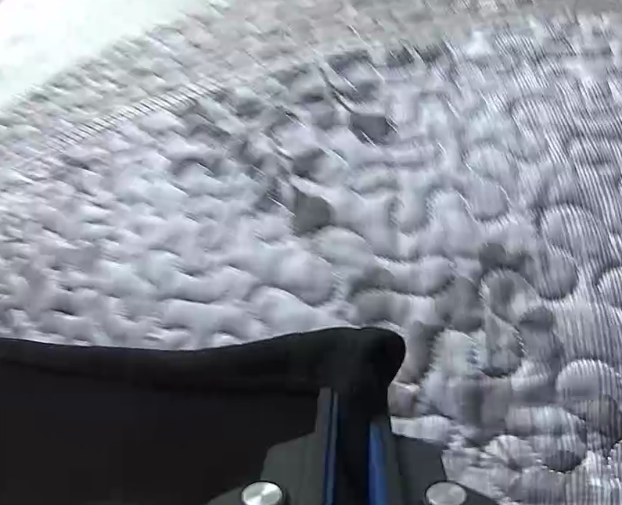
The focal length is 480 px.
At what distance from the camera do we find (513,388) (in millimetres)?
156

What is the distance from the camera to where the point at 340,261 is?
0.693ft

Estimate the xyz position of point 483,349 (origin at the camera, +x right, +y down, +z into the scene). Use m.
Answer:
(0.064, 0.036, 0.168)

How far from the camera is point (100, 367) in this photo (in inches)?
8.39

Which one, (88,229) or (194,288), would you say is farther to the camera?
(88,229)

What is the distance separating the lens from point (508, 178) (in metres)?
0.198

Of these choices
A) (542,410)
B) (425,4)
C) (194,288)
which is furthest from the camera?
(425,4)

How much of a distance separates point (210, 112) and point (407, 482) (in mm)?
284

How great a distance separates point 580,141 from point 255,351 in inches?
6.72

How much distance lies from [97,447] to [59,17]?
75.5 centimetres

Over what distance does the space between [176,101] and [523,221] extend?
26.8 centimetres

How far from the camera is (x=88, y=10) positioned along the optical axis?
60.8 centimetres

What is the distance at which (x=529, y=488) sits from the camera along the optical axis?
13.7 cm

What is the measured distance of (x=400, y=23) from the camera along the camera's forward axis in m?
0.287

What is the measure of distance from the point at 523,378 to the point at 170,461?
140 millimetres

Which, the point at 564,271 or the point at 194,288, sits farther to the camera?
the point at 194,288

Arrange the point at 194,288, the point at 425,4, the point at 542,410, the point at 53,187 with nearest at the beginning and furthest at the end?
the point at 542,410, the point at 194,288, the point at 425,4, the point at 53,187

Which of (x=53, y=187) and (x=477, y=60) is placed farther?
(x=53, y=187)

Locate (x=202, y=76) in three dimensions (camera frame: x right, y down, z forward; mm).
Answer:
(-85, -137, 349)

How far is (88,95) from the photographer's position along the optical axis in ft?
1.406

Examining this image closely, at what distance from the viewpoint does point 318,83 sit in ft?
0.936

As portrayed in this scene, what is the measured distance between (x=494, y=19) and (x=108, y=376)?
0.957 ft

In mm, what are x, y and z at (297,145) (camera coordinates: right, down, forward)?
(-8, -59, 261)
